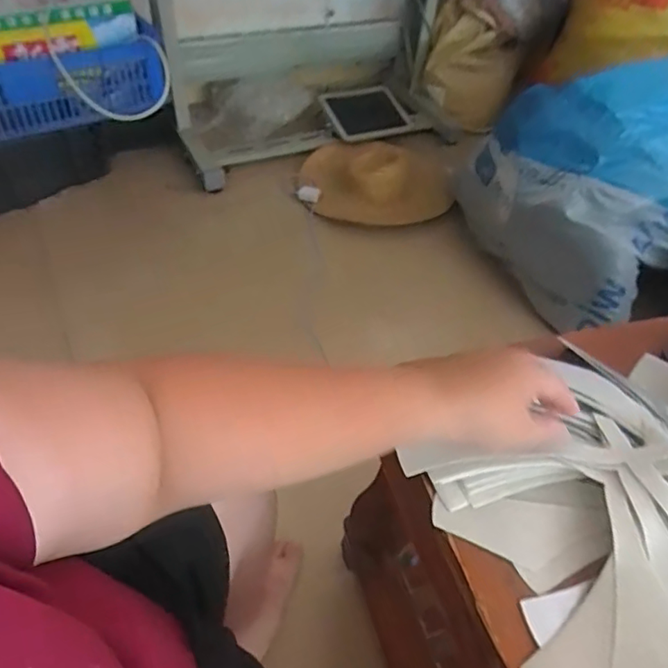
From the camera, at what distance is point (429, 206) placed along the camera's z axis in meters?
1.422

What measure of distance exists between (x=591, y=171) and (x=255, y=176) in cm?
86.0

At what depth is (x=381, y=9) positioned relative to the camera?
179.7 cm

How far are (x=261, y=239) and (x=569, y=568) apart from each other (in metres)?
1.218

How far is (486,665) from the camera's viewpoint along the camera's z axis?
0.665 meters

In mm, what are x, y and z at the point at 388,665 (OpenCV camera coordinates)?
(74, 456, 748)

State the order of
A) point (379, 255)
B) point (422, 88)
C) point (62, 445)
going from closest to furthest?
point (62, 445) → point (379, 255) → point (422, 88)

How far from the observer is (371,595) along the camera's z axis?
780mm

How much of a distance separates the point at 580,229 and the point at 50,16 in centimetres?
119.3

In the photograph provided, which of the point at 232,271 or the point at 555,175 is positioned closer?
the point at 555,175

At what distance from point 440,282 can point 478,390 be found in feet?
3.729

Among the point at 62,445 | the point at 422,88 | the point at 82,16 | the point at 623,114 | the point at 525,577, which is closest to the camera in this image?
the point at 62,445

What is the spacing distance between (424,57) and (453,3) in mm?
165

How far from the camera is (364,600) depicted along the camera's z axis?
79.1cm

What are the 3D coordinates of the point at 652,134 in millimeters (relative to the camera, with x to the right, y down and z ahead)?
(595, -373, 1036)

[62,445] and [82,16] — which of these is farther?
[82,16]

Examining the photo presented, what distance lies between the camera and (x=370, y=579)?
0.784 meters

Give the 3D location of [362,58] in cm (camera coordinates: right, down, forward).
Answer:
(9.5, -91.8, 186.7)

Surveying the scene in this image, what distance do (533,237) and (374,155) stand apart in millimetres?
549

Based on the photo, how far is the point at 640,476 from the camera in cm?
42.1

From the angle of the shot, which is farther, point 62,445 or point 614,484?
point 614,484

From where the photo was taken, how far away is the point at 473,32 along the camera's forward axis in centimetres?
165.2

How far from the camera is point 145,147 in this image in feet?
4.678
